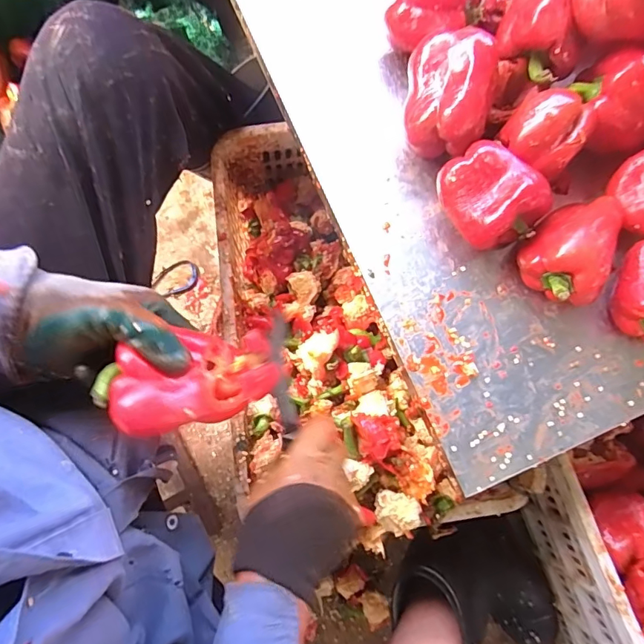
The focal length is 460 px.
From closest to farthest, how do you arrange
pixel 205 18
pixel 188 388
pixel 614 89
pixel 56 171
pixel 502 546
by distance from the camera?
1. pixel 188 388
2. pixel 56 171
3. pixel 614 89
4. pixel 502 546
5. pixel 205 18

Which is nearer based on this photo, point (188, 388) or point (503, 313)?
point (188, 388)

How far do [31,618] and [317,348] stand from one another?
353 mm

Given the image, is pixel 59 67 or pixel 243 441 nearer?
pixel 59 67

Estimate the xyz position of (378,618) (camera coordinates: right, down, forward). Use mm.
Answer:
(89, 466, 730)

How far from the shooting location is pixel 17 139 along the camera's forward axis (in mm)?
391

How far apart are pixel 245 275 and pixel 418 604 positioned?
49.1 centimetres

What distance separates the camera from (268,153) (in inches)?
25.91

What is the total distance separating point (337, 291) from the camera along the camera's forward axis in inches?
24.47

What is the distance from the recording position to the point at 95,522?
309 millimetres

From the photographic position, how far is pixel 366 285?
47.7 centimetres

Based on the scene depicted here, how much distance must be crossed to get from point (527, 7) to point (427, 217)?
212 millimetres

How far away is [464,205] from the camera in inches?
17.40

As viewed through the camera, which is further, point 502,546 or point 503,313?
point 502,546

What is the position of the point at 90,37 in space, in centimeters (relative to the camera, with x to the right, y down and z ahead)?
(-19.0, -23.3, 38.0)

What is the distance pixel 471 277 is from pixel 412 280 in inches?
2.47

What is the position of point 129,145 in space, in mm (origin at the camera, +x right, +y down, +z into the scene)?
(-170, -156, 411)

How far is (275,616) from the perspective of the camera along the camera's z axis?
348 millimetres

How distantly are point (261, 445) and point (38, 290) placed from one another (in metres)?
0.301

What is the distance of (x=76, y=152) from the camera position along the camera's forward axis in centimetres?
39.1

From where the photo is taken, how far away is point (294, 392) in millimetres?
578

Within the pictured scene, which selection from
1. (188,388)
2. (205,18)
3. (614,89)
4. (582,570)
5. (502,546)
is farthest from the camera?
(205,18)

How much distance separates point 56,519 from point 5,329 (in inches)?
5.58
